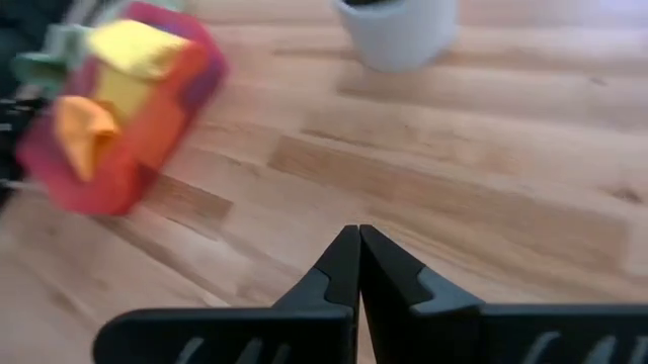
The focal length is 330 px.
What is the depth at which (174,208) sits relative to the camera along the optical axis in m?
0.366

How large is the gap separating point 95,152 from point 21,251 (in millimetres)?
240

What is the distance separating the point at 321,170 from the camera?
12.11 inches

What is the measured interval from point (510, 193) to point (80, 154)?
0.483 meters

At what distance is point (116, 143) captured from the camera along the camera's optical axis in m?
0.343

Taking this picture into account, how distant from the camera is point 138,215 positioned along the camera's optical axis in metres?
0.386

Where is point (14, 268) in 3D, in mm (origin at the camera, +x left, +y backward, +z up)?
(438, -451, -118)

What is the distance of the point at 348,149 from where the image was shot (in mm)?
304

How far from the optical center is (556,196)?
225 millimetres

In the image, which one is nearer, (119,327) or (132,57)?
(119,327)

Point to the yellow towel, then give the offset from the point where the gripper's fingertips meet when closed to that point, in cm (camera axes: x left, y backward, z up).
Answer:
[130, 47], offset (24.3, -26.8, 17.7)

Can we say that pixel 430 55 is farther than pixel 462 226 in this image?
Yes

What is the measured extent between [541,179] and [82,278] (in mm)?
487

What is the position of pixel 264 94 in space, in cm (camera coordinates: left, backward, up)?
(7.5, -37.4, 10.1)

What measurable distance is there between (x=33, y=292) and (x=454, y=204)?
517 millimetres

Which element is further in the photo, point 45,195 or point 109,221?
point 45,195

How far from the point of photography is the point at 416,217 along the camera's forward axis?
0.257 meters

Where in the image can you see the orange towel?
(84,124)

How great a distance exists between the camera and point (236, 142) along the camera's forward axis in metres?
0.365
